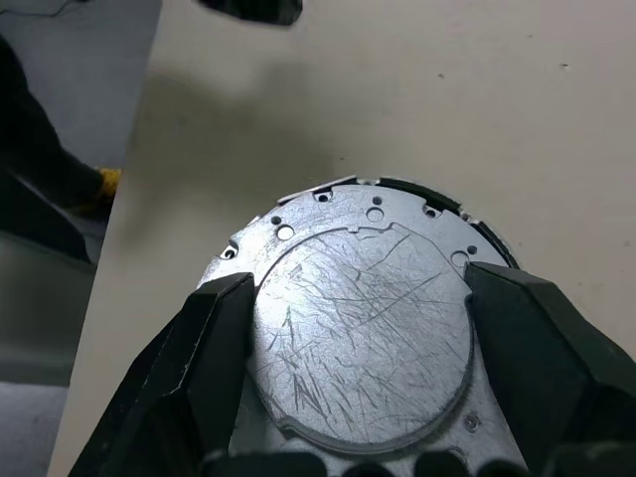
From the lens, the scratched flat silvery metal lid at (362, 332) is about 92 millimeters away.
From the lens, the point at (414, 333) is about 91 millimeters away.
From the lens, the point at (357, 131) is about 172 millimeters away.
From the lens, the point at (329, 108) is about 179 millimeters away.
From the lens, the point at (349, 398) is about 85 millimeters away.
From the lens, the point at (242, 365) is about 89 millimeters away.
